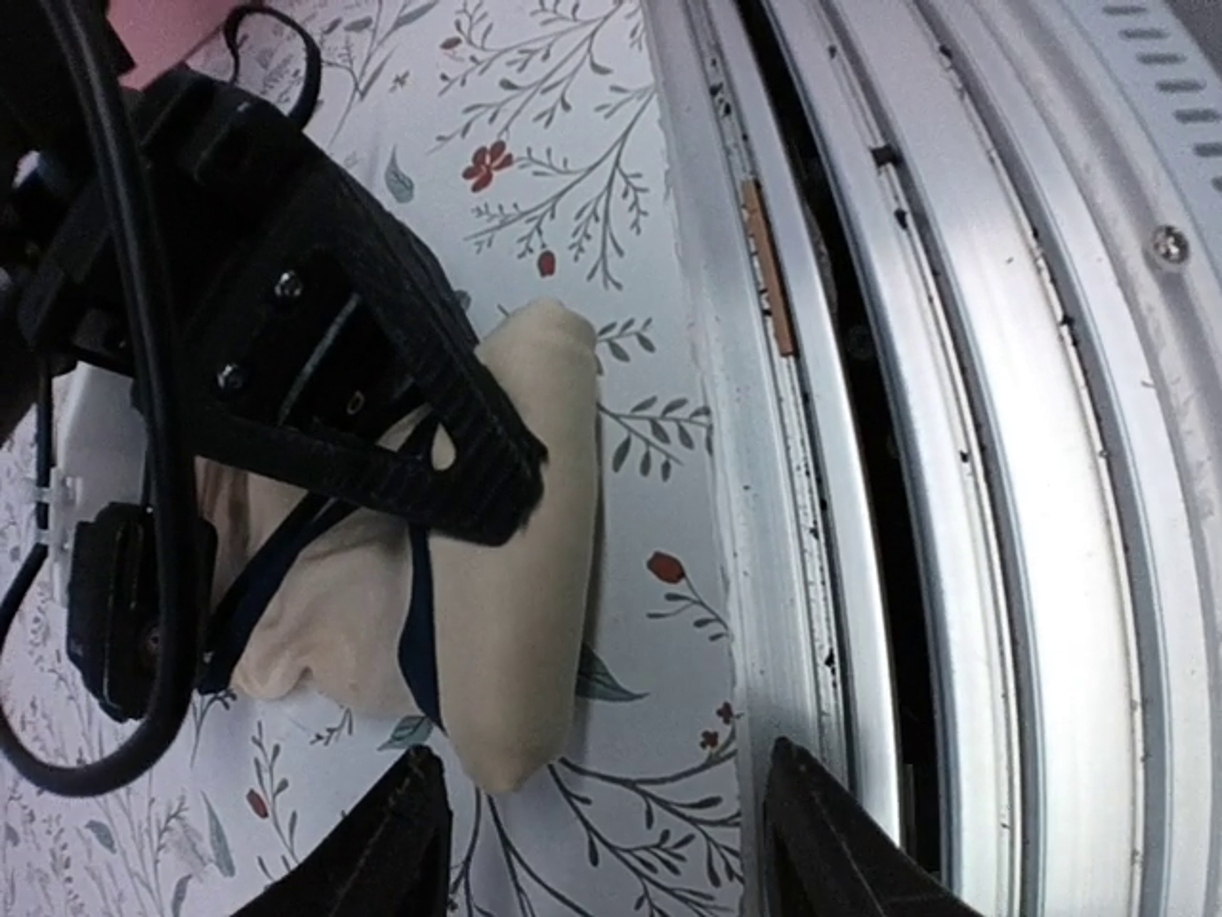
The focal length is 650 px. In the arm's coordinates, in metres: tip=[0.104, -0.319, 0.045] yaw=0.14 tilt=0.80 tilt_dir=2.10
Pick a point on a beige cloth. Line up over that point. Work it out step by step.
Beige cloth: at (510, 602)
Where the gripper would land: (676, 739)
Offset right in the picture ≈ -0.018 m
Offset up in the picture ≈ 0.029 m
Picture right, in the arm's axes = (cos(yaw), sin(yaw)) = (cos(0.14), sin(0.14)) = (0.990, 0.140)
Picture up, in the arm's axes = (-sin(yaw), cos(yaw)) = (-0.140, 0.990)
Move = offset right × picture right + offset up × picture up = -0.018 × (0.990, 0.140) + 0.029 × (-0.140, 0.990) = (-0.022, 0.026) m
New position = tip + move = (0.104, -0.319) + (-0.022, 0.026) = (0.082, -0.293) m
Length of the move = √((-0.022)² + 0.026²) = 0.034 m
Already lined up (within 0.02 m)? 0.034 ≥ 0.02, so no
